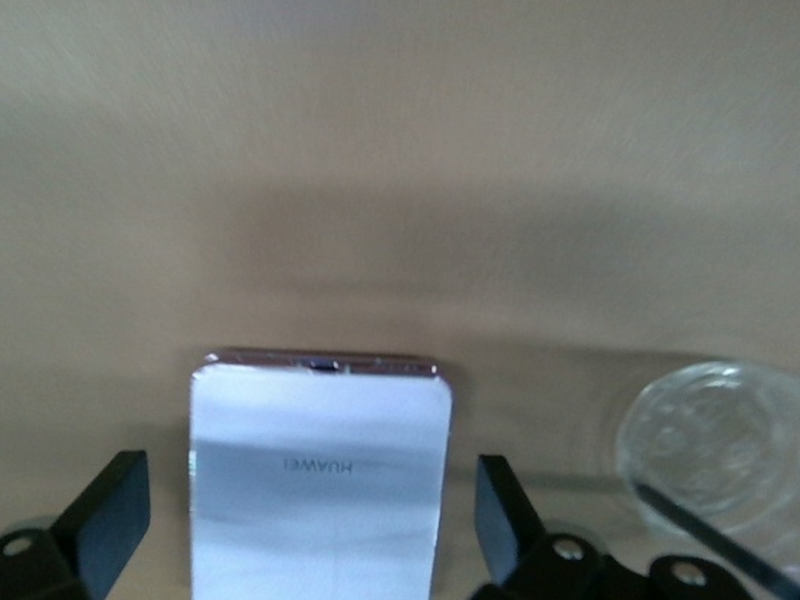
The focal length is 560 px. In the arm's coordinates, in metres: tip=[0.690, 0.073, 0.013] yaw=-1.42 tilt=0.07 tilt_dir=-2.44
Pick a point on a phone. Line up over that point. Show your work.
Phone: at (317, 456)
Going straight down, the gripper lands at: (318, 462)
Gap right in the image: about -0.001 m
Gap up in the image: about 0.002 m
Image right, in the arm's axes = (cos(yaw), sin(yaw)) = (cos(-1.42), sin(-1.42)) = (0.150, -0.989)
Image up, in the arm's axes = (-sin(yaw), cos(yaw)) = (0.989, 0.150)
Move = gap right * image right + gap up * image up = -0.001 * (0.150, -0.989) + 0.002 * (0.989, 0.150) = (0.002, 0.001) m
New position = tip + move = (0.690, 0.073) + (0.002, 0.001) = (0.692, 0.074) m
Distance to move = sqrt(0.002^2 + 0.001^2) = 0.002 m
Lined up to begin with (within 0.02 m)? 0.002 < 0.02, so yes
